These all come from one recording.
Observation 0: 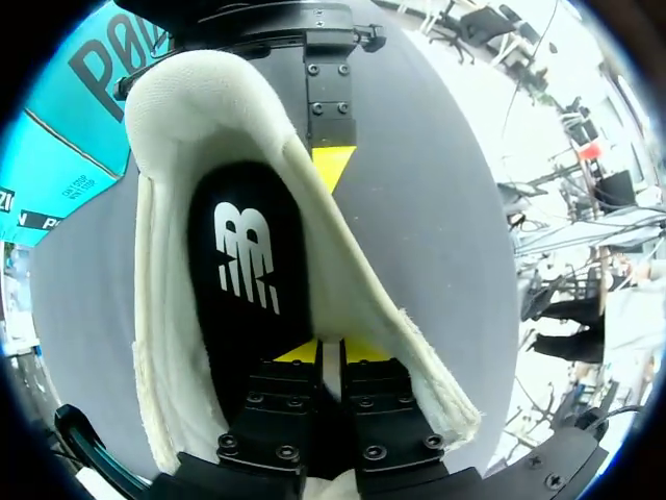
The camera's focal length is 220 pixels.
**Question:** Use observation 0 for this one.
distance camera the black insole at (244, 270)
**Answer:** 4.0in.

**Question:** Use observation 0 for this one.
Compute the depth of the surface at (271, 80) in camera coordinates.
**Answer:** 6.0in.

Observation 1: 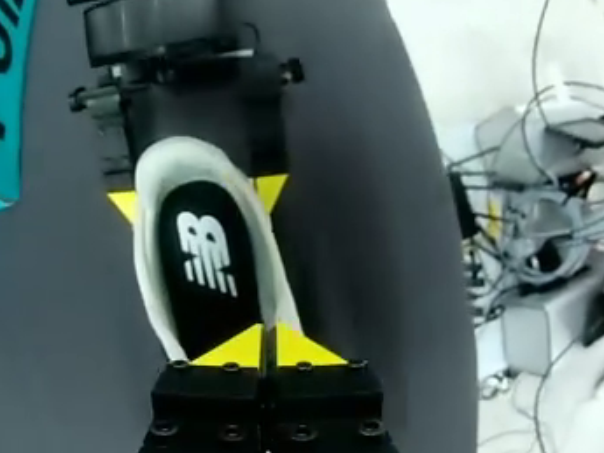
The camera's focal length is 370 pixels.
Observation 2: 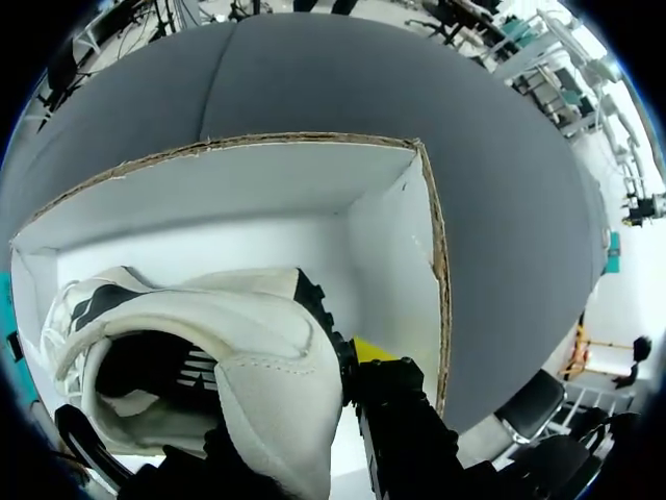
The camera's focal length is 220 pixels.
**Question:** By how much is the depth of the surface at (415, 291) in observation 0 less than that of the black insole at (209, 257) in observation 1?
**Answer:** 3.0in.

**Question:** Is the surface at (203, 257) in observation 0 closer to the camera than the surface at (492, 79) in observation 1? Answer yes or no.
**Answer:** Yes.

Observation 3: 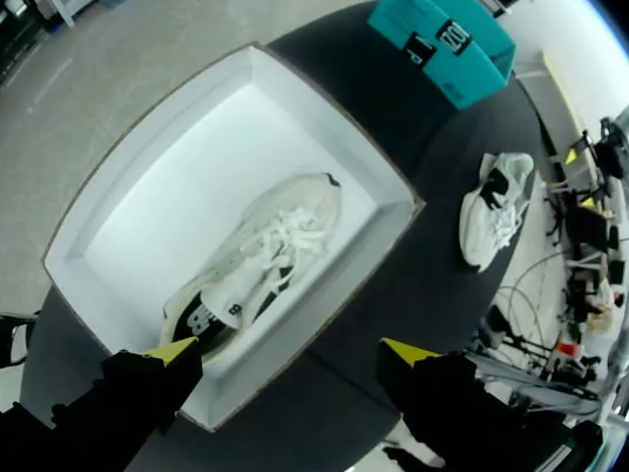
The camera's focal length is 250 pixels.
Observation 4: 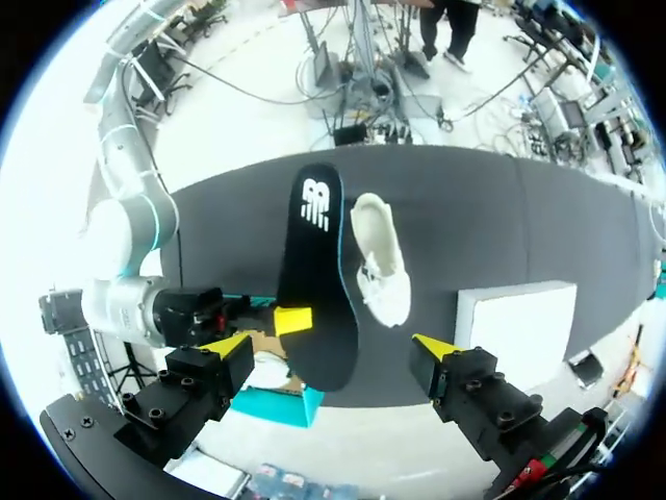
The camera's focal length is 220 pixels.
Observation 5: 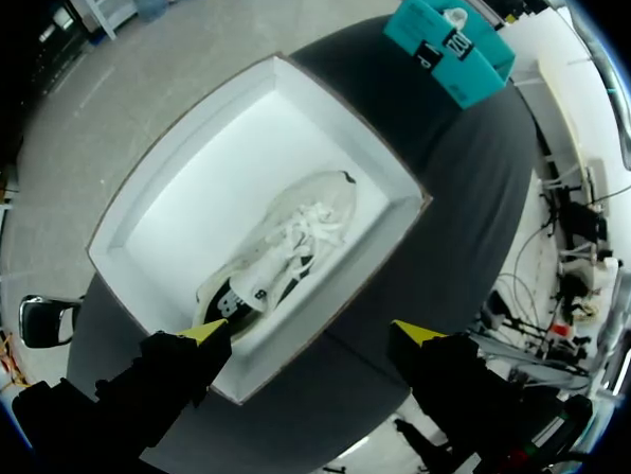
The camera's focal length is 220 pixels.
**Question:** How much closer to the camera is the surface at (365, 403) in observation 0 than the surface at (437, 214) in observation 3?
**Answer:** 13.7in.

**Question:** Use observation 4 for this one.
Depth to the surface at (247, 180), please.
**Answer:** 22.5in.

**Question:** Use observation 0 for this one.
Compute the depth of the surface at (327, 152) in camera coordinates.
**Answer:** 3.6in.

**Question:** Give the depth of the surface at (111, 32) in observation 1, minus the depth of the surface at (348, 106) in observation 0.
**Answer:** 1.3in.

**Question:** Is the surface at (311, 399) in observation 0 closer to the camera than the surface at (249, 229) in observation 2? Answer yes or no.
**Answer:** Yes.

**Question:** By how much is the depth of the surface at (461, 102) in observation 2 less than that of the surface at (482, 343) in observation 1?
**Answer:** 29.8in.

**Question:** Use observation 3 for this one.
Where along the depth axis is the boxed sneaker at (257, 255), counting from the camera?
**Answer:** 9.1in.

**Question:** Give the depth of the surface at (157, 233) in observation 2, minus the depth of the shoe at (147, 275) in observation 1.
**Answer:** -2.2in.

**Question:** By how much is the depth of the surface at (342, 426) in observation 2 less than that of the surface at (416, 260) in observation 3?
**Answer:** 9.2in.

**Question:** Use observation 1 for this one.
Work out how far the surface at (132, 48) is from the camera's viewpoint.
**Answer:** 4.8in.

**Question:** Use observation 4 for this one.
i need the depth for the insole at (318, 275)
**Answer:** 8.7in.

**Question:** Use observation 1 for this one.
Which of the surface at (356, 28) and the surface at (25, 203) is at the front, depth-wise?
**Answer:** The surface at (25, 203).

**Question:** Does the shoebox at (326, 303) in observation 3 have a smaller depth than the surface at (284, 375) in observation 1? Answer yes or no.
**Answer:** No.

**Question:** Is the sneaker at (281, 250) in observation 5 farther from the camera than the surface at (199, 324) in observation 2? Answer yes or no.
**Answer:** Yes.

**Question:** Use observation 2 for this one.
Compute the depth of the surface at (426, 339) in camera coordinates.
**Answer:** 3.4in.

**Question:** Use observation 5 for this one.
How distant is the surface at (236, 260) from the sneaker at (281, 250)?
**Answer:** 2.0in.

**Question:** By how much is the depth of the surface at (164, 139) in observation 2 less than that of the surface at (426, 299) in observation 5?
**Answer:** 9.5in.

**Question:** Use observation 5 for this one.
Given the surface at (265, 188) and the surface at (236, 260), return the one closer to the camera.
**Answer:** The surface at (236, 260).

